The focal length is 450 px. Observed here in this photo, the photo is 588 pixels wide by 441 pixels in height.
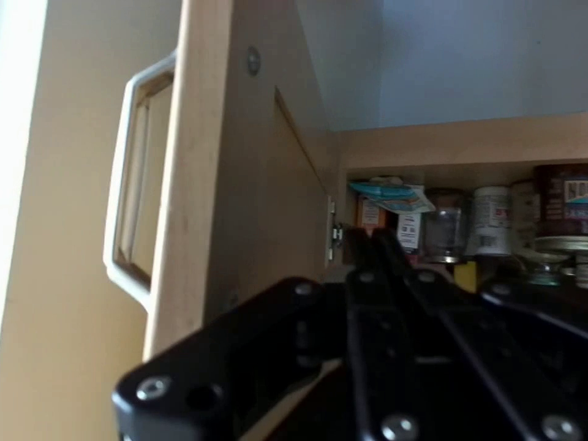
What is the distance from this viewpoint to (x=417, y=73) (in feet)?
2.541

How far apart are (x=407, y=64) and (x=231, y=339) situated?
77.7 centimetres

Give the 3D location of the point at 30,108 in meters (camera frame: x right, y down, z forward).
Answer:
(-0.123, -0.052, 0.209)

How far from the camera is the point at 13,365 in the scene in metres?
0.204

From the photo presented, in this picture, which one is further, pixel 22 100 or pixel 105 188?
pixel 105 188

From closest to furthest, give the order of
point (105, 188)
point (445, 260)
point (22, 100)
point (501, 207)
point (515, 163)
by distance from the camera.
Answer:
point (22, 100) → point (105, 188) → point (515, 163) → point (501, 207) → point (445, 260)

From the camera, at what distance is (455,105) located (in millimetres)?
741

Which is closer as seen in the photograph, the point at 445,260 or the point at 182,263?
the point at 182,263

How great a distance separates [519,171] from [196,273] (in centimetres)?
38.6

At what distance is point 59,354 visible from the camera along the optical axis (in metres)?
0.222

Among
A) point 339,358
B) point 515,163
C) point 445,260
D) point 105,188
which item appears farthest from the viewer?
point 445,260

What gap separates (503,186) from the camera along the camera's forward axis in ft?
1.552

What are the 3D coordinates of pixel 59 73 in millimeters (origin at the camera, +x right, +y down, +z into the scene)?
(-115, -72, 219)

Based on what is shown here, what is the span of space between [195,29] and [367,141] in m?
0.335

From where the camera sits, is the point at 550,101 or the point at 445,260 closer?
the point at 445,260

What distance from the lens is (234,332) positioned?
101 mm

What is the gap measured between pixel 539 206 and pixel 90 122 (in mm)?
376

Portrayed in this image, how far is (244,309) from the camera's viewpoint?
110 mm

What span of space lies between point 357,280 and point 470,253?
1.350 feet

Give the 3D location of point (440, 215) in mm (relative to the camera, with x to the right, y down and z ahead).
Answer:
(164, -6, 507)

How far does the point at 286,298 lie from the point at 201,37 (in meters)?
0.086

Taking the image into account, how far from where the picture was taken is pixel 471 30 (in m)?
0.747

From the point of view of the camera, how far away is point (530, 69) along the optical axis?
0.701m
